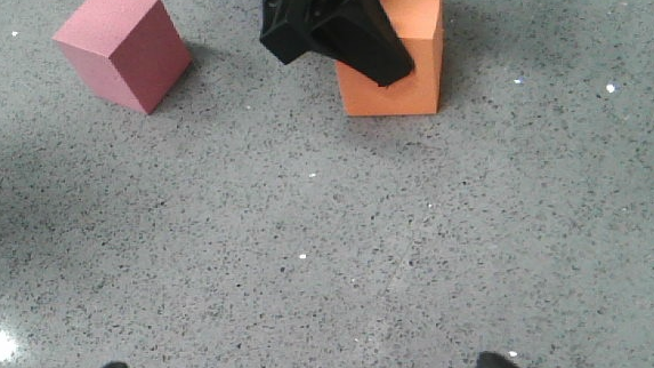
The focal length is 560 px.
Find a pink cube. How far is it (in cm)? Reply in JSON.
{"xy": [122, 42], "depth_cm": 38.1}
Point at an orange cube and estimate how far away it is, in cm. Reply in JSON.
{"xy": [413, 7], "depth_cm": 32.3}
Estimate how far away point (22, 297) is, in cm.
37.1
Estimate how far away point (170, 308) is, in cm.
34.1
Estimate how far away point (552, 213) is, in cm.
31.4
